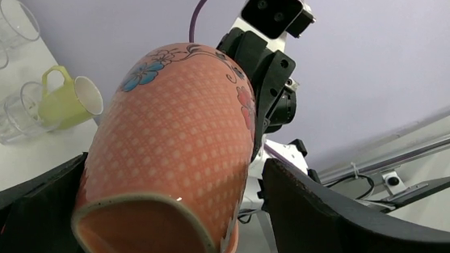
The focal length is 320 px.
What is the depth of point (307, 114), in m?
0.81
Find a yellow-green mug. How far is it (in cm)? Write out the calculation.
Location: (75, 102)
Opposite edges: (42, 95), (102, 102)
Span in pixels = sqrt((102 - 42)**2 + (102 - 95)**2) = 60 px
Physical span ~ 11.0 cm
Distance from the camera = focal length * physical span / span in pixels = 320 * 11.0 / 60 = 58.7 cm
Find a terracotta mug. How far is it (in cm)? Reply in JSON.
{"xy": [160, 196], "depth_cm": 9.8}
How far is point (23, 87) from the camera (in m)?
0.49
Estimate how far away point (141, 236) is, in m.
0.11
